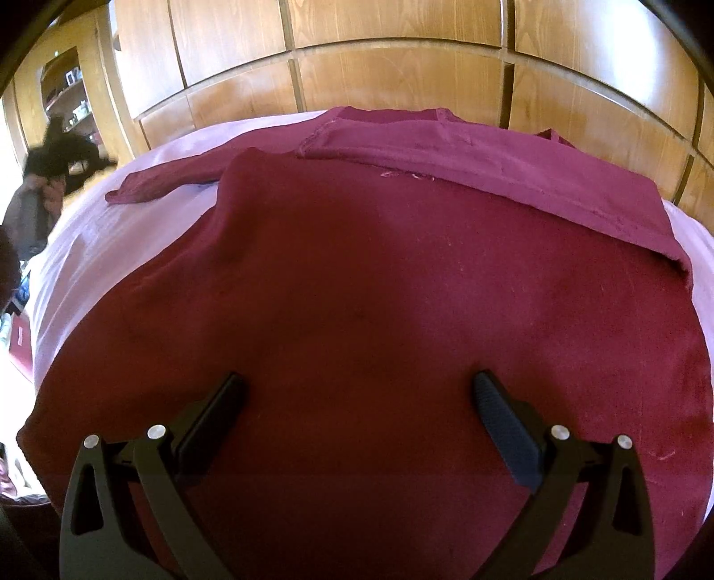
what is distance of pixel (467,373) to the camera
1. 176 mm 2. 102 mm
2.
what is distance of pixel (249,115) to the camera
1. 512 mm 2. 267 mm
1.
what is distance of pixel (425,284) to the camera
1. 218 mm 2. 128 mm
2.
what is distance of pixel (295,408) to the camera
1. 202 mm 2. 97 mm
2.
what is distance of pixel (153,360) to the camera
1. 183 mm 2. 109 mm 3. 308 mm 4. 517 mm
2.
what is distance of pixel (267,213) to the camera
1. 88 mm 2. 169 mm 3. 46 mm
2.
